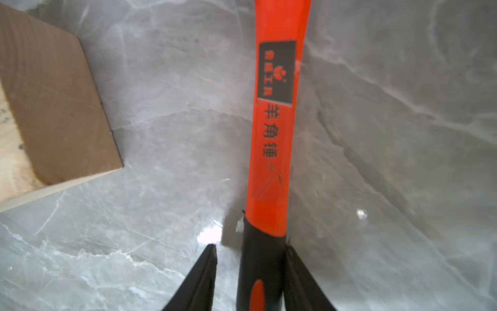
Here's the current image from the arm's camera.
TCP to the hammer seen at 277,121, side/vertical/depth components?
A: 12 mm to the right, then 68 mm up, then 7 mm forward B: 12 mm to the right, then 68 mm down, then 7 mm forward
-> A: 12 mm to the right, then 68 mm up, then 7 mm forward
